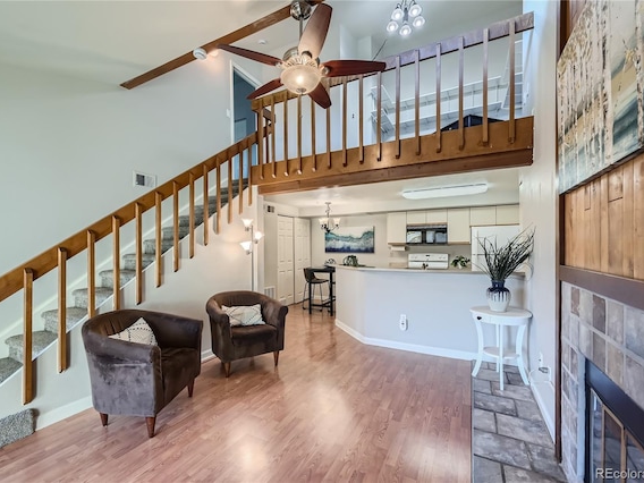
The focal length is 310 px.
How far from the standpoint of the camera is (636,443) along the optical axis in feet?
3.79

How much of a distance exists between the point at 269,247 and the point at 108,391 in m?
4.09

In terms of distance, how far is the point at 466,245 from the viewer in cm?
607

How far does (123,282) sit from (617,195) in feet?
12.3

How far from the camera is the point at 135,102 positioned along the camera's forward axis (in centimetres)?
385

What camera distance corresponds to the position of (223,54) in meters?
5.26

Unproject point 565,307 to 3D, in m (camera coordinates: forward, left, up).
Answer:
(1.83, -1.39, -0.38)

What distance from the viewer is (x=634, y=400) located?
1.12m

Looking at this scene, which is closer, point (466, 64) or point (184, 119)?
point (184, 119)

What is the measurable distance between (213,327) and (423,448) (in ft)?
7.23

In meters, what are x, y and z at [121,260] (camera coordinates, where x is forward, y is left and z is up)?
(3.62, 2.46, -0.23)

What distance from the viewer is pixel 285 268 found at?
21.7 ft

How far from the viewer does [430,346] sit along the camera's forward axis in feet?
12.6

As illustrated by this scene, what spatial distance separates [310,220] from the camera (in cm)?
751

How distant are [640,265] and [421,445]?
169cm

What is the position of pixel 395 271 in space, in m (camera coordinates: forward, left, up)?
(4.00, -0.93, -0.39)

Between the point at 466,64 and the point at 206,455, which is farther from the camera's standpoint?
the point at 466,64

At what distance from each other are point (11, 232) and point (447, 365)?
15.1 ft

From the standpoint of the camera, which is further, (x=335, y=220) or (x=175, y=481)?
(x=335, y=220)

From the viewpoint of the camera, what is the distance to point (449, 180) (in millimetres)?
4208

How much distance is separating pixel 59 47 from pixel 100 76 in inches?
30.0

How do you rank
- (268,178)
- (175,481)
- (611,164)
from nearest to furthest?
(611,164), (175,481), (268,178)

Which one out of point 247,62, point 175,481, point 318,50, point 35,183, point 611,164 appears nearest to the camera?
point 611,164
